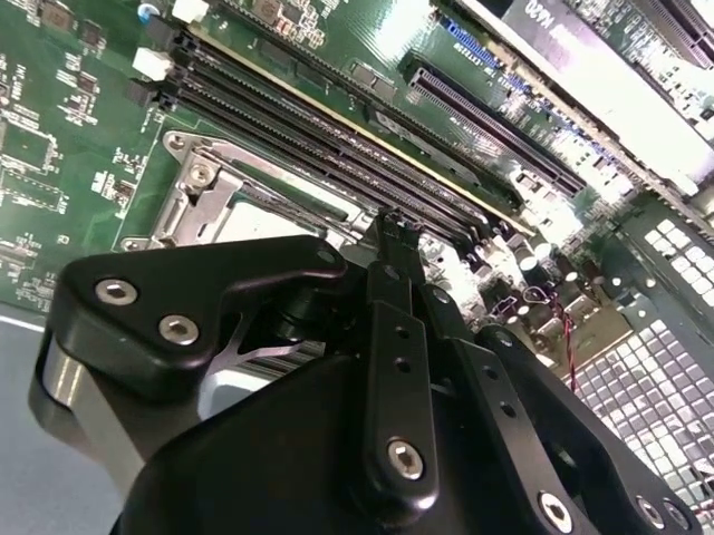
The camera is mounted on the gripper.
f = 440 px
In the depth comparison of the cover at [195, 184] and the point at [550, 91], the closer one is the point at [550, 91].
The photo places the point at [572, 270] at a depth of 21 centimetres.
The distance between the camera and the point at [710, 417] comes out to 17 centimetres.
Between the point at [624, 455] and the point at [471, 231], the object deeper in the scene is the point at [471, 231].
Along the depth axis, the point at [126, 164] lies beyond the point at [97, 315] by 10 centimetres.
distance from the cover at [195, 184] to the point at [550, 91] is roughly 13 centimetres
